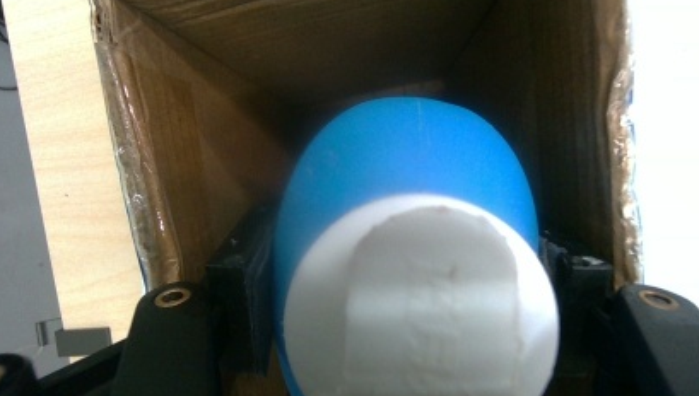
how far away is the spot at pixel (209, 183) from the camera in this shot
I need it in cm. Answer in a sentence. From the lens, the spot at pixel (209, 183) is about 10.5 centimetres away.
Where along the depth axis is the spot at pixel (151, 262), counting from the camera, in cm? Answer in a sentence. The depth of the spot at pixel (151, 262) is 8.0 centimetres.
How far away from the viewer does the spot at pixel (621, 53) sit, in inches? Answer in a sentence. The camera is separated from the spot at pixel (621, 53) by 2.6 inches.
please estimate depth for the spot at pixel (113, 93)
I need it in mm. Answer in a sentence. The depth of the spot at pixel (113, 93) is 75 millimetres.
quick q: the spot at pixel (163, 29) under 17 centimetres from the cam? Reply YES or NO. YES
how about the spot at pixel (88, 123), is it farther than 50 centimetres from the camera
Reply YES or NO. NO
